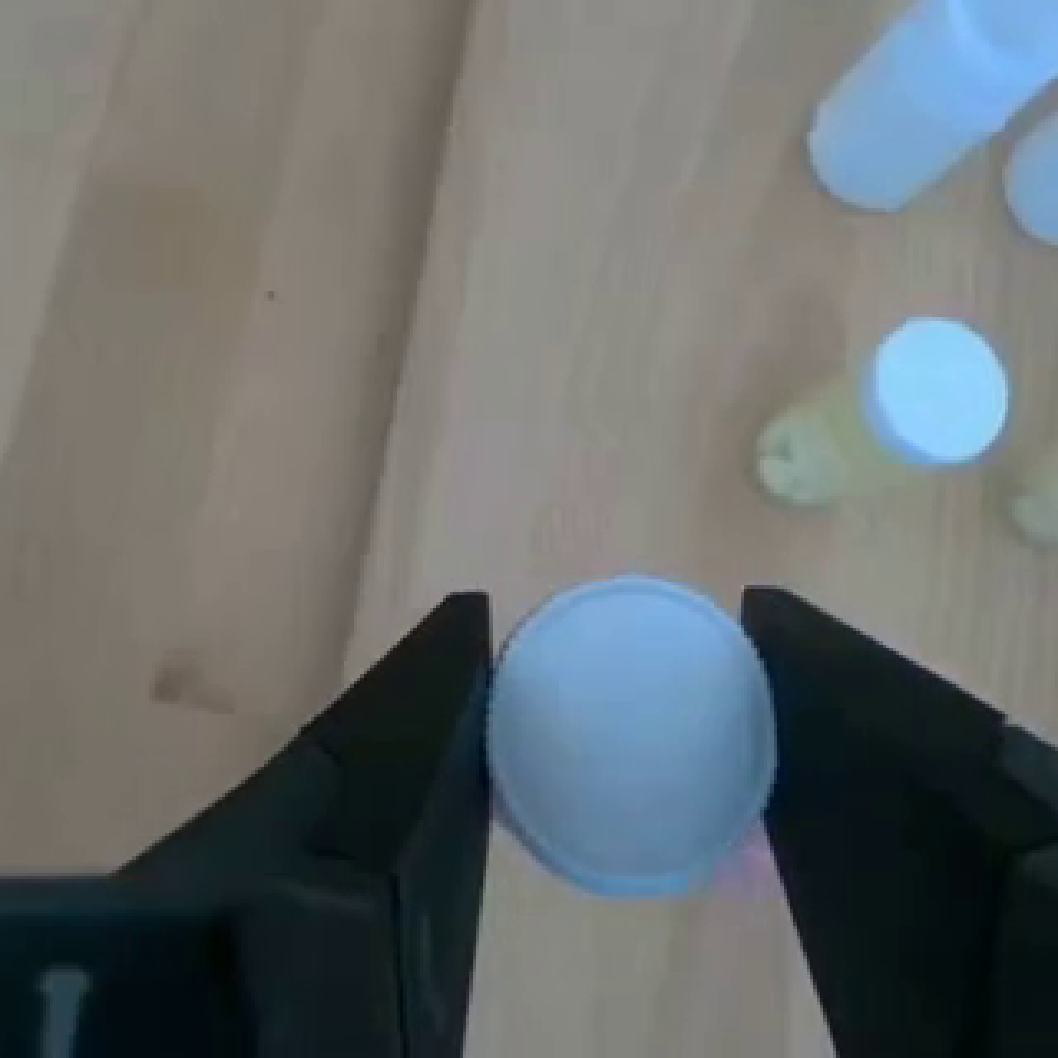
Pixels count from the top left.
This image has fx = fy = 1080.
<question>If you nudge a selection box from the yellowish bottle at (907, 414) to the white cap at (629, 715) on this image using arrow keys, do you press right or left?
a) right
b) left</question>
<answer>b</answer>
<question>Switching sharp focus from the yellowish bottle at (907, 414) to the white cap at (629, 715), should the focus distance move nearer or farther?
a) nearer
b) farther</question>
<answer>a</answer>
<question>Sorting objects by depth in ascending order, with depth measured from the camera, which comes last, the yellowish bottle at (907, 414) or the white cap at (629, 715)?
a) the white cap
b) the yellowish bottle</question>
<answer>b</answer>
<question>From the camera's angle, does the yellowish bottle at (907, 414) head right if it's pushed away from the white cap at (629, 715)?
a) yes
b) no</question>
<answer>a</answer>
